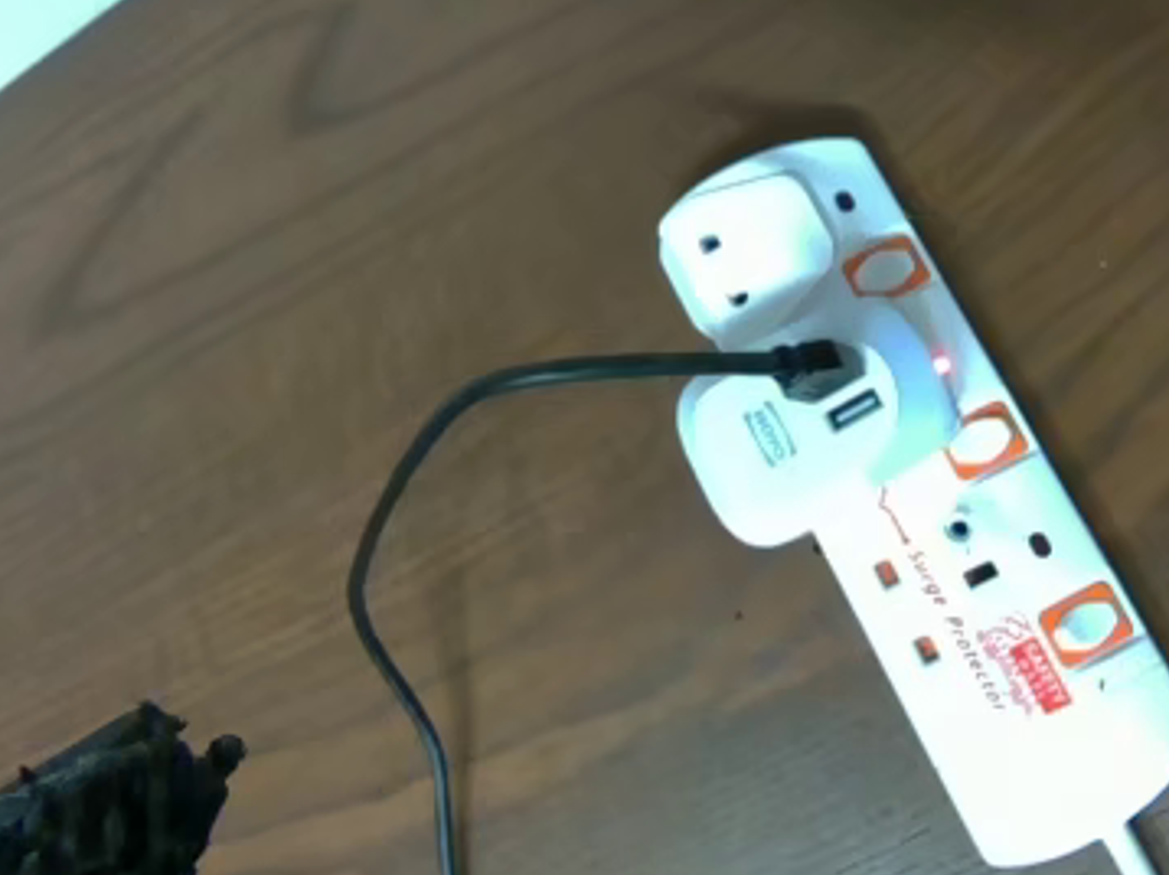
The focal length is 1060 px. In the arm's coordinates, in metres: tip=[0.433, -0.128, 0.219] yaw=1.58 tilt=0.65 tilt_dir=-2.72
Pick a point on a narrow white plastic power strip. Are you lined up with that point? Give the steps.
Narrow white plastic power strip: pixel (896, 468)
Spot straight below the gripper: (913, 628)
Error right in the image ≈ 0.000 m
Error up in the image ≈ 0.041 m
Image right, in the arm's axes = (cos(yaw), sin(yaw)) = (cos(1.58), sin(1.58)) = (-0.009, 1.000)
Image up, in the arm's axes = (-sin(yaw), cos(yaw)) = (-1.000, -0.009)
Move = error right × image right + error up × image up = 0.000 × (-0.009, 1.000) + 0.041 × (-1.000, -0.009) = (-0.041, 0.000) m
New position = tip + move = (0.433, -0.128) + (-0.041, 0.000) = (0.392, -0.128) m
Distance to move = √((-0.041)² + 0.000²) = 0.041 m
Lined up (within 0.02 m)? 0.041 ≥ 0.02, so no
